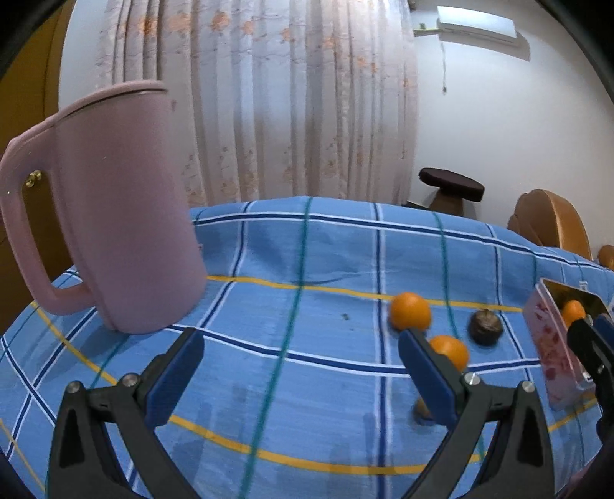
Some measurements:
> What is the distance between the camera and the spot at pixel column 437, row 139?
179.8 cm
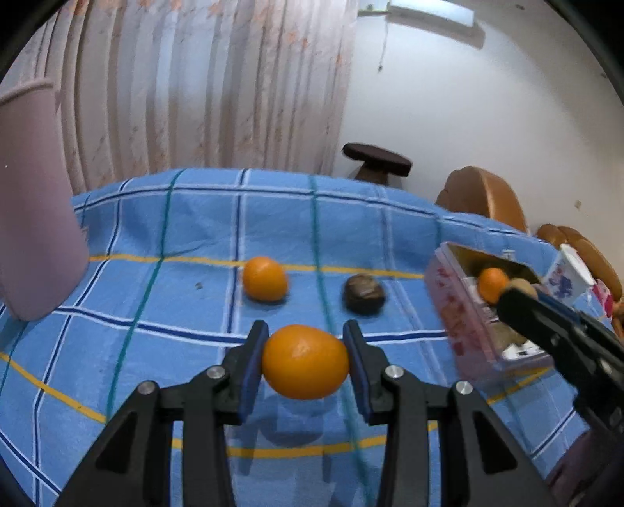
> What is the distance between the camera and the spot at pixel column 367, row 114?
195.5 cm
